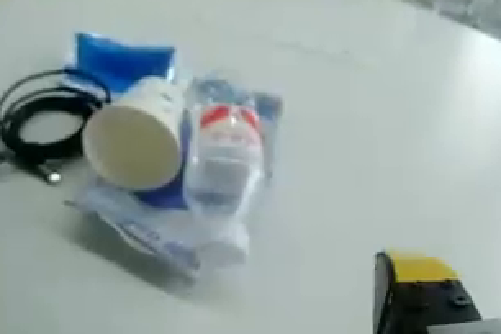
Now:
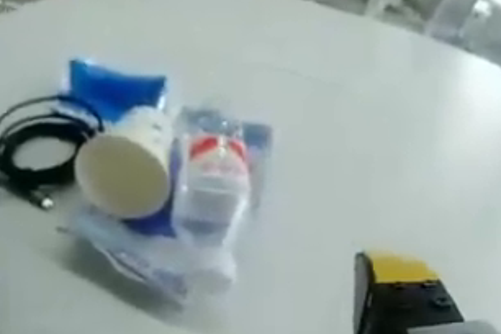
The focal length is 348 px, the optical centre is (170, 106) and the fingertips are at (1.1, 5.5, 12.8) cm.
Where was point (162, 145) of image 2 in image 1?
[172, 115]
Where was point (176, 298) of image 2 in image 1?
[187, 272]
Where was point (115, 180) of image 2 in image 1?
[124, 152]
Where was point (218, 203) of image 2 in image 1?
[230, 174]
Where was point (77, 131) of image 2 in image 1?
[84, 104]
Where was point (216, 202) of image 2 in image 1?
[228, 172]
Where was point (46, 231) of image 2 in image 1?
[53, 205]
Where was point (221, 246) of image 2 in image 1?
[234, 217]
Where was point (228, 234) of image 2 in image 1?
[240, 206]
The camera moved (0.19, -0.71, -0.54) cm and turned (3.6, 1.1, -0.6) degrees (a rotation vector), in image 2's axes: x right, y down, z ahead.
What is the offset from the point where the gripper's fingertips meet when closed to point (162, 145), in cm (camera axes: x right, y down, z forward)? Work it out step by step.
Match in image 1: (172, 115)
Lens distortion: small
Corrected for the turn = (172, 115) rotated by (-3.6, -1.1, 0.6) degrees = (165, 137)
Parallax in y = 137 − 145 = -8 px, too small to triangulate
Depth ≈ 25.2 cm
Right of the camera = (x − centre x) × depth ÷ focal length = (162 − 170) × 25.2 ÷ 348 = -0.6 cm
Down from the camera = (y − centre y) × depth ÷ focal length = (145 − 106) × 25.2 ÷ 348 = 2.8 cm
From the fingertips = (right, down, depth) − fingertips = (-0.6, 2.8, 25.2) − (1.1, 5.5, 12.8) = (-1.7, -2.7, 12.4) cm
Between the fingers? no
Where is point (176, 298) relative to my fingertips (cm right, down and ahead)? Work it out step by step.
Match in image 1: (187, 272)
Lens distortion: too large to triangulate
Depth ≈ 19.5 cm
Right of the camera ≈ 0.3 cm
Down from the camera ≈ 12.1 cm
From the fingertips = (right, down, depth) − fingertips = (0.3, 12.1, 19.5) − (1.1, 5.5, 12.8) = (-0.8, 6.6, 6.7) cm
Between the fingers? no
